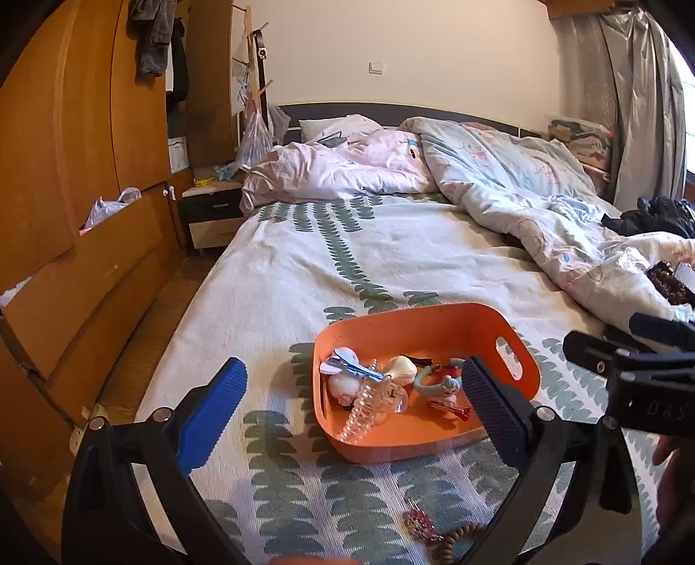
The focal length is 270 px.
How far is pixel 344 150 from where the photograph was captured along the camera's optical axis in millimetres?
1008

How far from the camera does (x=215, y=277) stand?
49.2 centimetres

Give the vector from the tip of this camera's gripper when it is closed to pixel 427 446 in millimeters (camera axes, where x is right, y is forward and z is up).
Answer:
(59, 36, -86)

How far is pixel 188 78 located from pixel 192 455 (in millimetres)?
1920

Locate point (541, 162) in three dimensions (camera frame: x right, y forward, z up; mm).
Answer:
(1026, 1047, 640)

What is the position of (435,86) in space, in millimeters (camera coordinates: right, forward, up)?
(567, 1353, 1293)

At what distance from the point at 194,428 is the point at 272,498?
16.9 cm

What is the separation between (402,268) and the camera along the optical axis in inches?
19.11

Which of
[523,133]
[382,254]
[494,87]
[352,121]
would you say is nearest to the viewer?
[382,254]

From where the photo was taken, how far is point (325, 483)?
0.184 metres

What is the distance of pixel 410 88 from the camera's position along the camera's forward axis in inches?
53.83

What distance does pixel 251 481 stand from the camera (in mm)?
175

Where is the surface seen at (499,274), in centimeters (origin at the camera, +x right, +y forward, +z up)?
(29.0, 45.9, 1.7)

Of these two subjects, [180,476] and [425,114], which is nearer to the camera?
[180,476]

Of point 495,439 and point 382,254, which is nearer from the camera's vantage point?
point 495,439

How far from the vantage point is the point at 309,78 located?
1.319 m

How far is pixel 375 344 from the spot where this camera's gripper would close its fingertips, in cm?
17.2

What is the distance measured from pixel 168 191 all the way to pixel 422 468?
5.421 feet

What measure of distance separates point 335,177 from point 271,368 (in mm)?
711

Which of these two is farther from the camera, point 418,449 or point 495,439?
point 418,449

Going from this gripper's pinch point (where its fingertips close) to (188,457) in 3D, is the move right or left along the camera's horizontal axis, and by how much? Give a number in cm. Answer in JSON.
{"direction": "left", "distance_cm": 4.7}

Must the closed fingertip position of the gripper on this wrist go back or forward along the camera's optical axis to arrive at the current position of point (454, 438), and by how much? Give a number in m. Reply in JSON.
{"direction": "forward", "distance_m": 0.033}

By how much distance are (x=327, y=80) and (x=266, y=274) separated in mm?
1524

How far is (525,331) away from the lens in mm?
311

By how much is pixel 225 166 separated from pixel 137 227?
2.870 feet

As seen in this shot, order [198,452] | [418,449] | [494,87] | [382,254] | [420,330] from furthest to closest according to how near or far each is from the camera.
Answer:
[494,87] → [382,254] → [420,330] → [418,449] → [198,452]

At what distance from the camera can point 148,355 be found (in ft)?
2.675
